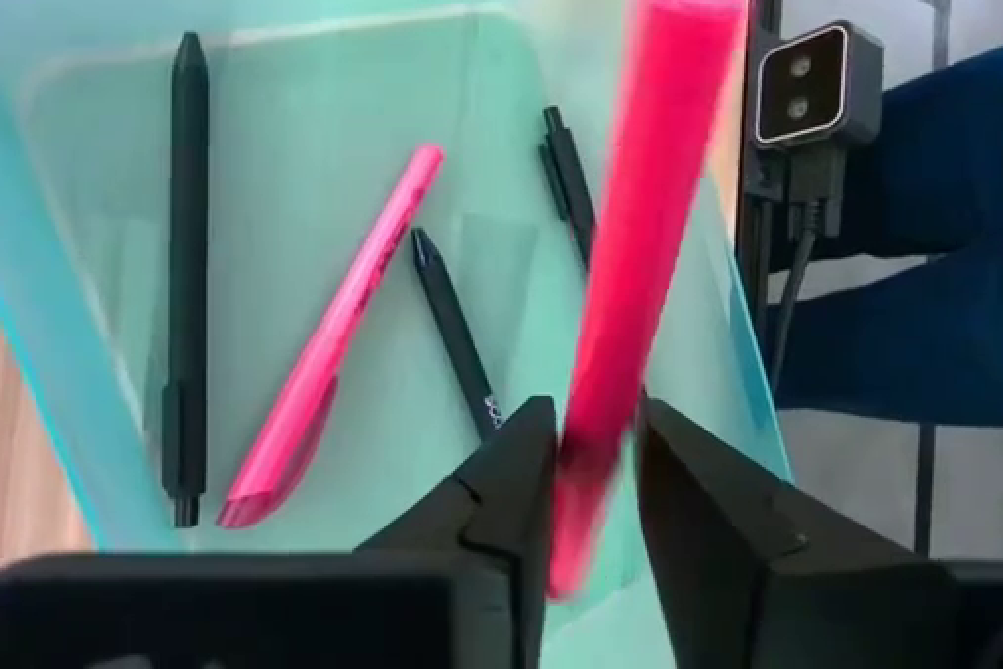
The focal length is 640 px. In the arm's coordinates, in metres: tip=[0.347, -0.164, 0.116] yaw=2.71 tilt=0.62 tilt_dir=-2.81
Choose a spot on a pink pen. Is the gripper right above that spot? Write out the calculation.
Pink pen: pixel (632, 254)
Where the gripper would land: (404, 393)
Gap right in the image ~ -0.016 m (measured in the arm's xy plane; from this camera angle, the point appears right of the landing spot)
Gap up in the image ~ 0.025 m
Image right, in the arm's axes = (cos(yaw), sin(yaw)) = (cos(2.71), sin(2.71)) = (-0.908, 0.418)
Image up, in the arm's axes = (-sin(yaw), cos(yaw)) = (-0.418, -0.908)
Move = gap right * image right + gap up * image up = -0.016 * (-0.908, 0.418) + 0.025 * (-0.418, -0.908) = (0.004, -0.029) m
Goal = tip + move = (0.347, -0.164) + (0.004, -0.029) = (0.351, -0.193) m
Distance to move = sqrt(0.004**2 + (-0.029)**2) = 0.029 m
Lined up (within 0.02 m)? 0.029 >= 0.02, so no
